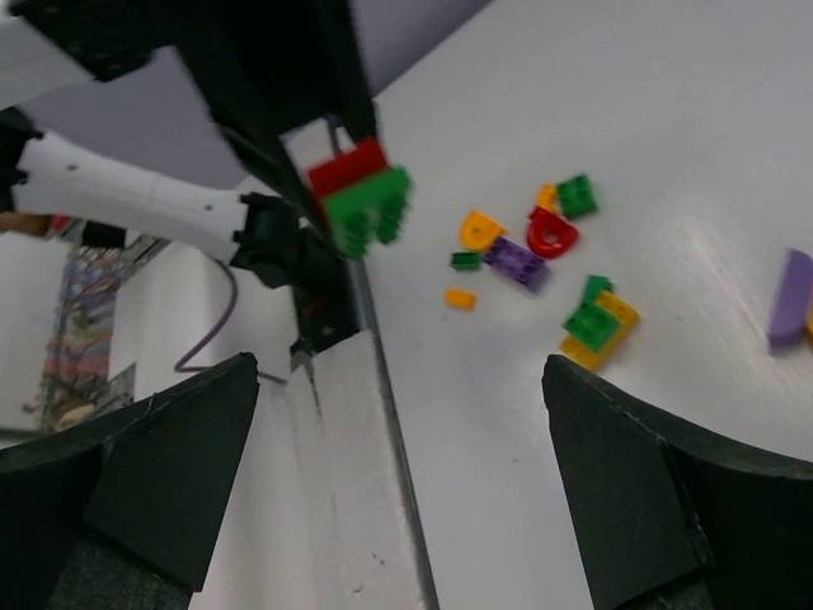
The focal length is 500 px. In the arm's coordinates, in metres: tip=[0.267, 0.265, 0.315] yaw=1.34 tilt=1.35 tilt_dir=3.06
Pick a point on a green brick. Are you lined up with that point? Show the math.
Green brick: pixel (591, 324)
Where the gripper would land if it went straight down: (639, 463)
Gap right in the picture ≈ -0.010 m
Gap up in the picture ≈ 0.104 m
Picture right, in the arm's axes = (cos(yaw), sin(yaw)) = (cos(1.34), sin(1.34)) = (0.229, 0.973)
Picture up, in the arm's axes = (-sin(yaw), cos(yaw)) = (-0.973, 0.229)
Move = gap right × picture right + gap up × picture up = -0.010 × (0.229, 0.973) + 0.104 × (-0.973, 0.229) = (-0.103, 0.014) m
New position = tip + move = (0.267, 0.265) + (-0.103, 0.014) = (0.164, 0.279) m
Distance to move = √((-0.103)² + 0.014²) = 0.104 m
Lined up (within 0.02 m)? 0.104 ≥ 0.02, so no
